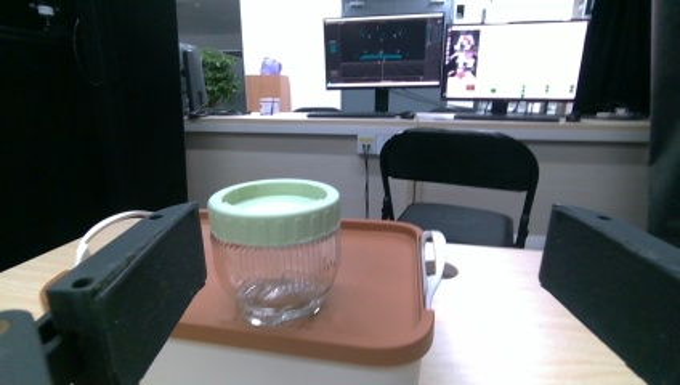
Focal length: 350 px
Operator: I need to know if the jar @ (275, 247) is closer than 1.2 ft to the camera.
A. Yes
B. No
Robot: A
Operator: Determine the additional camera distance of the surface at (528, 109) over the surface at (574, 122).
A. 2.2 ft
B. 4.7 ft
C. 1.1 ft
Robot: C
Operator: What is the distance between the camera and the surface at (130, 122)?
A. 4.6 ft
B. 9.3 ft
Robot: A
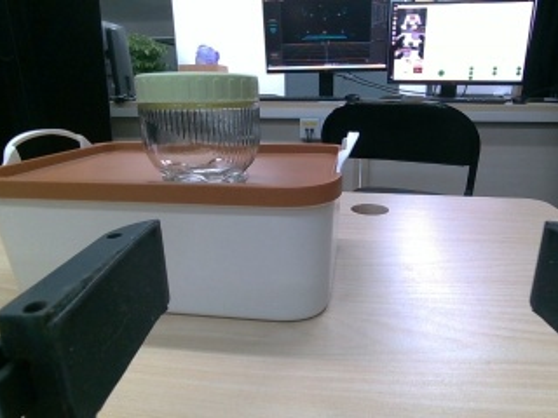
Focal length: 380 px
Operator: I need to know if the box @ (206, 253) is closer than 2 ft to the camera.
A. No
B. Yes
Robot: B
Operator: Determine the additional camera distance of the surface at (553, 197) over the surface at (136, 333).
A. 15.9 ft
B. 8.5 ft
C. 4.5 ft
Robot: C
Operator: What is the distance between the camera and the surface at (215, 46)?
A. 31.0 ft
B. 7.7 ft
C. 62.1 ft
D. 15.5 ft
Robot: D
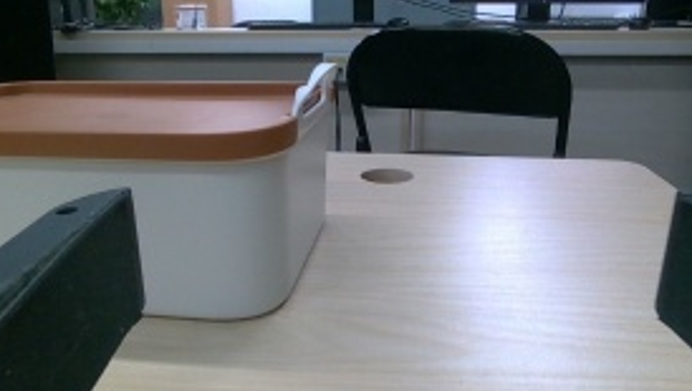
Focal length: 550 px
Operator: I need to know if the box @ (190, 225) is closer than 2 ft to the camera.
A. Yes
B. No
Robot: A
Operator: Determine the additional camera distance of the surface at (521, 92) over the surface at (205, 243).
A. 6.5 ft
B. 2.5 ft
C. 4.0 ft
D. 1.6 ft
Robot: B
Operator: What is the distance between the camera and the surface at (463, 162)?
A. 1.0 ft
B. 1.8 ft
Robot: B
